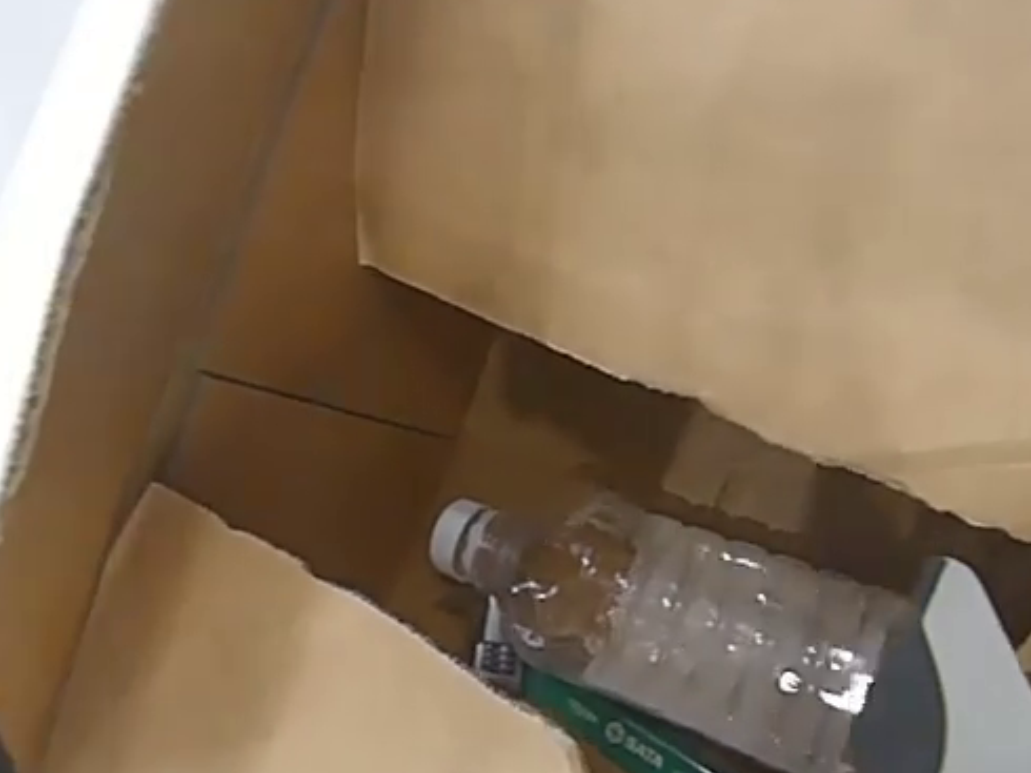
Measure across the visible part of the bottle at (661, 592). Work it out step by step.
Actual size ≈ 6.6 cm
Opposite edges: (618, 696), (689, 527)
Apparent size = √((689 − 618)² + (696 − 527)²) = 183 px
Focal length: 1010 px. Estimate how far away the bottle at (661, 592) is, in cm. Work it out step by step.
Depth = focal length × actual size ÷ apparent size = 1010 × 6.6 ÷ 183 = 36.4 cm
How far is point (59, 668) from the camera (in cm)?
29.6
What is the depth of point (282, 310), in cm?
31.7
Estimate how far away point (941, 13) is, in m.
0.202
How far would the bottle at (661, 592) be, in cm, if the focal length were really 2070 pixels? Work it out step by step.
Depth = focal length × actual size ÷ apparent size = 2070 × 6.6 ÷ 183 = 74.7 cm
